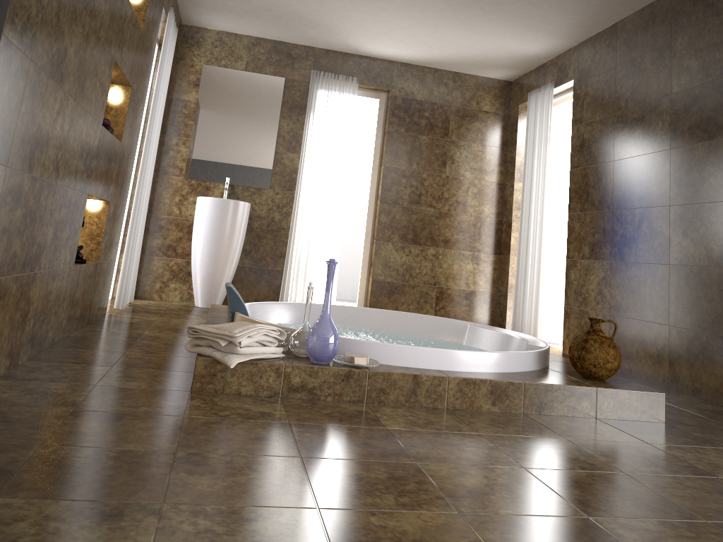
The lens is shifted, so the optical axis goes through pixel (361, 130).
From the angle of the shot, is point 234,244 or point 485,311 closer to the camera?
point 234,244

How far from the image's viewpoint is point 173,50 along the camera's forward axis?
200 inches

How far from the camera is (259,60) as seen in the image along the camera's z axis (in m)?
5.82

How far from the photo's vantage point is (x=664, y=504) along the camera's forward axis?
1627 mm

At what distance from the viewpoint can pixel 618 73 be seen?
4.50 m

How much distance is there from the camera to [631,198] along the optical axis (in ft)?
13.6

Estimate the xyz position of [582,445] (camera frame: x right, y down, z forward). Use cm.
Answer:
(77, 110, 212)

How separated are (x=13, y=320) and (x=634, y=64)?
4.01 m

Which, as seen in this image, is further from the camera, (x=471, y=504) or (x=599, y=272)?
(x=599, y=272)

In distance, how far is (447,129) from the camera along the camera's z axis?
240 inches

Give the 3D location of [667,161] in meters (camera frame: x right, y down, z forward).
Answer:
(1.93, 0.19, 3.85)

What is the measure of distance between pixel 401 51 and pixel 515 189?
1.74 m

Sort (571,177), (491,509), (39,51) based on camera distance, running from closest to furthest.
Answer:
(491,509), (39,51), (571,177)

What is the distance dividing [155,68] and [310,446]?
4.25 m

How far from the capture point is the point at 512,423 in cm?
233

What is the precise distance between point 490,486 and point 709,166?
261 centimetres

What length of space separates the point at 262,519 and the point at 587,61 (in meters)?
4.43

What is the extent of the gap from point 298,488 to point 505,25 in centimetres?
407

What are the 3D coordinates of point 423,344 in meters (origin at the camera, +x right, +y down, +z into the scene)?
(0.37, 1.29, 3.68)

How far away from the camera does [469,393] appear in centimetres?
248

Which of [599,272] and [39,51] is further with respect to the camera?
[599,272]

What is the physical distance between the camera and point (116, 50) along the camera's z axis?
3.23 meters

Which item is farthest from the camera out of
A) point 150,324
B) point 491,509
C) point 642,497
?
point 150,324
